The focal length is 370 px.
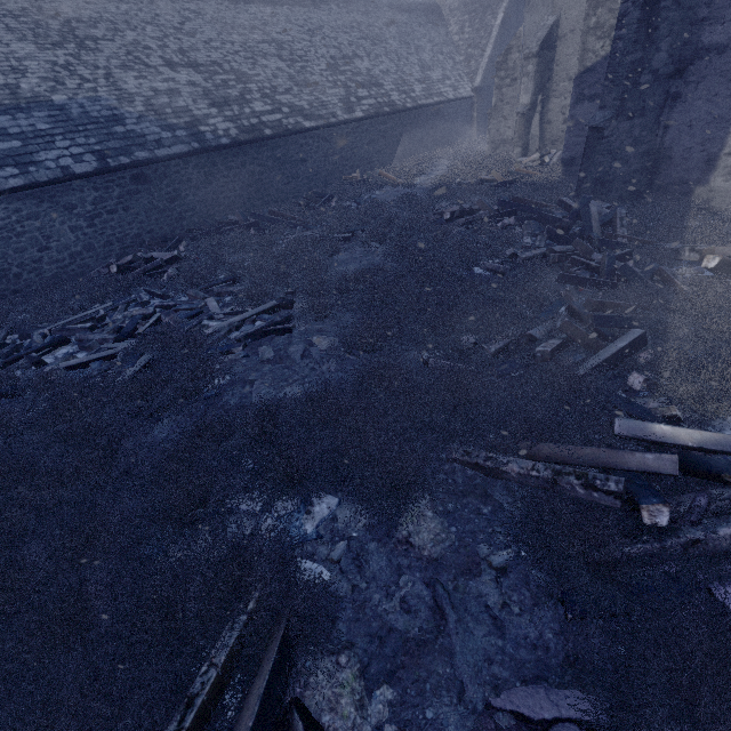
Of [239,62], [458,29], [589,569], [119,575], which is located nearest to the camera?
[589,569]

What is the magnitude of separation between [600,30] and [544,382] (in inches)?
483

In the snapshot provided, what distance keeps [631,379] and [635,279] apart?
8.54 ft

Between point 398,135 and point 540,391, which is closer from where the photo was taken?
point 540,391

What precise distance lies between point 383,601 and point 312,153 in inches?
705

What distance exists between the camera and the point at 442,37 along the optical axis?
86.6 feet

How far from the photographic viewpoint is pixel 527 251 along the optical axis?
7641 mm

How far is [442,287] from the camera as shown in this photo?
698 centimetres

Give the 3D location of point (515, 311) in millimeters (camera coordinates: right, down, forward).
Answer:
(2355, -851, 5730)

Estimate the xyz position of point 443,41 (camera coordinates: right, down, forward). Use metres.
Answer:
(5.60, -23.17, 26.16)

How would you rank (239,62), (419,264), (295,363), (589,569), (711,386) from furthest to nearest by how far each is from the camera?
(239,62)
(419,264)
(295,363)
(711,386)
(589,569)

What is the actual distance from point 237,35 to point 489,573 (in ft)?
73.4

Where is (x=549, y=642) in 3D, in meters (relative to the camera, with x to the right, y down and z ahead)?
(1.31, 1.97, 2.60)

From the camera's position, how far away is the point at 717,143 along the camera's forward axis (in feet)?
27.8

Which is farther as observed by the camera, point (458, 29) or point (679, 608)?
point (458, 29)

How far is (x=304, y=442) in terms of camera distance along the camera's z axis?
423cm

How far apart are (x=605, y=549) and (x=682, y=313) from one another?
435cm

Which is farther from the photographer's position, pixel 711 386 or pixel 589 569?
pixel 711 386

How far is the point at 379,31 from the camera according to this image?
22547mm

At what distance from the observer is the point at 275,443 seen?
4227 millimetres

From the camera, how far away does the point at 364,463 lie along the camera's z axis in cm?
397

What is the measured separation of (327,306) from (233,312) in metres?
2.05

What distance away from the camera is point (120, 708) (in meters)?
2.55
